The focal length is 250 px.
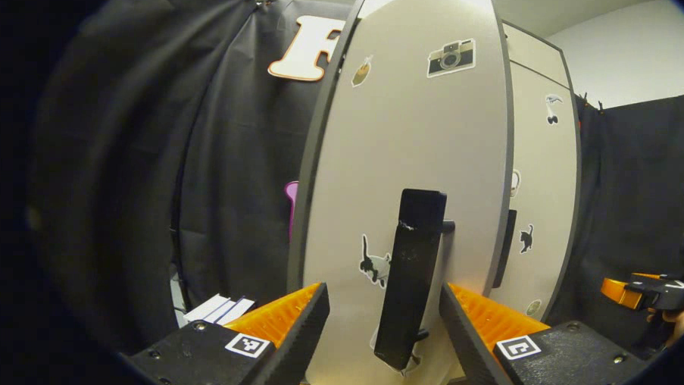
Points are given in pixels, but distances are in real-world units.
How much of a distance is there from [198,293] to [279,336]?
0.809m

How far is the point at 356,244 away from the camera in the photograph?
0.745 feet

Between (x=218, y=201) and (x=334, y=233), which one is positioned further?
(x=218, y=201)

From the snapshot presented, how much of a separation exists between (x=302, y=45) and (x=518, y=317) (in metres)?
0.844

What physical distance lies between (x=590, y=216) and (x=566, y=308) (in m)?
0.471

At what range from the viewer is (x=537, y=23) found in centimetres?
107.2

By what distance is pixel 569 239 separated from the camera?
30.6cm

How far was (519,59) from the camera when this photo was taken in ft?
1.067

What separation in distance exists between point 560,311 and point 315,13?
5.389 ft

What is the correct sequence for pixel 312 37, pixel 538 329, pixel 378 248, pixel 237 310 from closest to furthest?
pixel 538 329 < pixel 378 248 < pixel 237 310 < pixel 312 37

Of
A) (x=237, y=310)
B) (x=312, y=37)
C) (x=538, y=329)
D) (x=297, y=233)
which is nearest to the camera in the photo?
(x=538, y=329)

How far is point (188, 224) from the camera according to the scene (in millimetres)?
627

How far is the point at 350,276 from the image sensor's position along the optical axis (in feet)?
0.752

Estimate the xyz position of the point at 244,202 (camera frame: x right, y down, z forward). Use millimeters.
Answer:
(-295, 37, 686)

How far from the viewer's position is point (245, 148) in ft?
2.205

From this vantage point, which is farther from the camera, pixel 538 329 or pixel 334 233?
pixel 334 233

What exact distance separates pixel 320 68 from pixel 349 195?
0.579 metres

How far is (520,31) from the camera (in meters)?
0.324

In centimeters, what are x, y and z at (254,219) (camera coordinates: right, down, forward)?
(-26.4, 9.2, 69.2)

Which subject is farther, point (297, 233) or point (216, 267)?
point (216, 267)

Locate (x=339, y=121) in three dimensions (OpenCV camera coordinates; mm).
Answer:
(-5, -100, 292)

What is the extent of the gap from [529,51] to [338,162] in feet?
1.689

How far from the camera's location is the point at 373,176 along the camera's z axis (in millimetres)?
220
